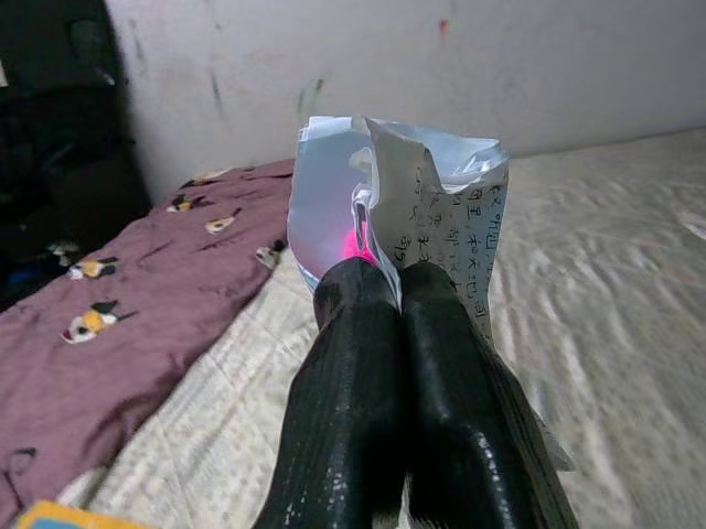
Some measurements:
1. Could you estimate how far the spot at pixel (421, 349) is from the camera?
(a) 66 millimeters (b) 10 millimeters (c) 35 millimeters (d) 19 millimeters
a
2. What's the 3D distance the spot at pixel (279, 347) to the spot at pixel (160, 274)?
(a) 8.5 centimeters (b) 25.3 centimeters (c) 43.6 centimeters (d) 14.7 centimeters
c
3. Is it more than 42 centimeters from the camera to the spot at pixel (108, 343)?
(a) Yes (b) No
a
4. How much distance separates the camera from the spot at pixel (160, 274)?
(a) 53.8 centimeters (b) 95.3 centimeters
b
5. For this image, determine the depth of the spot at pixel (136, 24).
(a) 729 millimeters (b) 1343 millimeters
b
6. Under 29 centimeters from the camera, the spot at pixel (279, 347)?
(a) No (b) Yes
a
